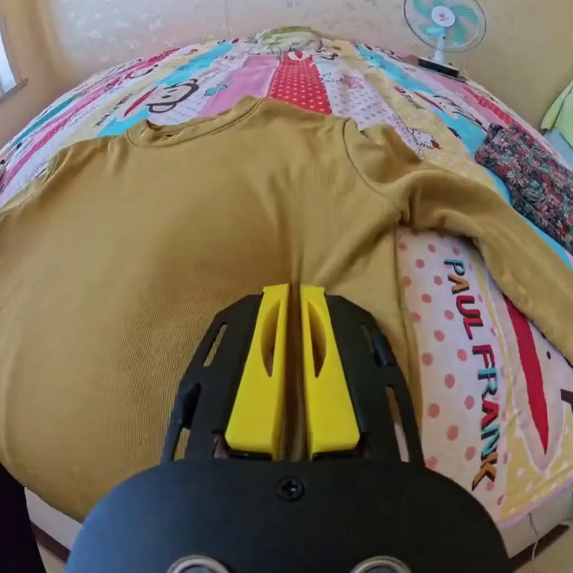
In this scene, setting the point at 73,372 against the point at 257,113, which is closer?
the point at 73,372

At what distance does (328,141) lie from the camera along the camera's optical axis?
261 millimetres

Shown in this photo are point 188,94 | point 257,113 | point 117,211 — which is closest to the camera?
point 117,211

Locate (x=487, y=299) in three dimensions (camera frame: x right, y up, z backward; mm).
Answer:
(181, -9, -174)

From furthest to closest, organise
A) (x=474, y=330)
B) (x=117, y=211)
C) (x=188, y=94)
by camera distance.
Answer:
(x=188, y=94) → (x=117, y=211) → (x=474, y=330)

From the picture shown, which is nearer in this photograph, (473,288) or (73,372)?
(73,372)

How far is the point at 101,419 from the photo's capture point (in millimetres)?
105

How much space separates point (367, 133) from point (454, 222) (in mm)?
164

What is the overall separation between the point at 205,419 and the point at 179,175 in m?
0.245

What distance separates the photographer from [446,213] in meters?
0.191

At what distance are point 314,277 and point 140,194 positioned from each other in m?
0.196

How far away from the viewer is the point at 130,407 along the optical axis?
0.110 meters

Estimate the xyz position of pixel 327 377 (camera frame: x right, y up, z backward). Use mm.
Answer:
(13, -29, -75)

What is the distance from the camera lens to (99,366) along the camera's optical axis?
0.399 ft

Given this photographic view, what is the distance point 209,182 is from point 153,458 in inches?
8.83

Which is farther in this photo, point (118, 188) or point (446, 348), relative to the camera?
point (118, 188)

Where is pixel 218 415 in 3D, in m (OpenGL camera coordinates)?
(-0.020, -0.037, -0.063)

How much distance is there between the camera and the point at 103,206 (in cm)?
20.9

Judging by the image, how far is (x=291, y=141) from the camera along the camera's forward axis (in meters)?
0.260

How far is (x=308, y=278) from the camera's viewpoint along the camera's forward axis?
17.1 cm

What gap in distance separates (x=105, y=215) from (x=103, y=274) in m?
0.084

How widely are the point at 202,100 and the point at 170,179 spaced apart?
336 mm

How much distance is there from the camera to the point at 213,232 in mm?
181
